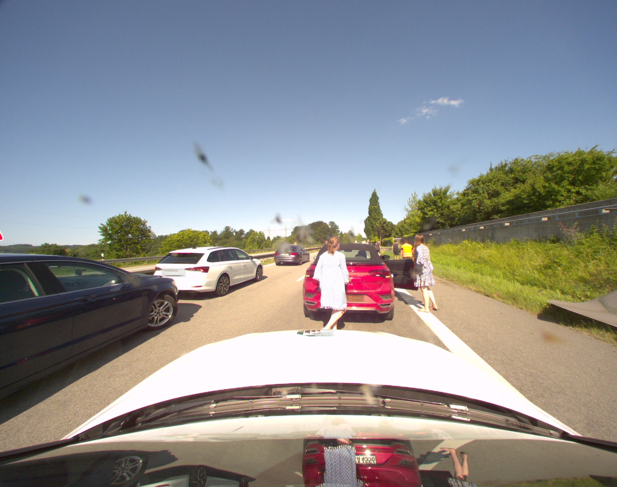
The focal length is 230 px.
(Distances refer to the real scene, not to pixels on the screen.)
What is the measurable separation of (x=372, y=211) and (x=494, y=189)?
4236cm

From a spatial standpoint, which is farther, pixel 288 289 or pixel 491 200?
pixel 491 200

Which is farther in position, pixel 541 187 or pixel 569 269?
pixel 541 187

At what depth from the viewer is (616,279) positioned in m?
6.30

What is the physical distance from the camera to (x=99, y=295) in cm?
300

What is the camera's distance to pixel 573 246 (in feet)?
27.4

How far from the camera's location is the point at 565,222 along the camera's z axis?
9.68 metres

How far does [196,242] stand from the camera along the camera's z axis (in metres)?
41.5

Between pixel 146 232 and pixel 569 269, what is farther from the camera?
pixel 146 232

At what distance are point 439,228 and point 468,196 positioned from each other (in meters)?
8.81

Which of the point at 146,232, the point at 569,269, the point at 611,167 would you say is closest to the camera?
the point at 569,269

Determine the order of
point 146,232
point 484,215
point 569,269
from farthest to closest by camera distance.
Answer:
point 146,232, point 484,215, point 569,269

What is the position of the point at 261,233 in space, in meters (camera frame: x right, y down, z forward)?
(-16.07, -2.73, 72.46)

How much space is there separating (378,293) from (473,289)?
5169 mm

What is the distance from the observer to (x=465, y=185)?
60.6ft

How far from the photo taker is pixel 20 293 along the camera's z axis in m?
2.50

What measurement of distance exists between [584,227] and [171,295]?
13.9m

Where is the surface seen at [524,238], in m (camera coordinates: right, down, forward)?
(10.97, -0.20, 11.98)

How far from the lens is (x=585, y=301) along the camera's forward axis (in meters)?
5.78

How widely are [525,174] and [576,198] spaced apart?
5344 mm

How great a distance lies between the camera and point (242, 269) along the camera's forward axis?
8.04 m

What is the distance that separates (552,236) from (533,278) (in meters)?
3.75

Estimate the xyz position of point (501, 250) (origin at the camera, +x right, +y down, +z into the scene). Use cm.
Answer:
(1011, 42, 1234)
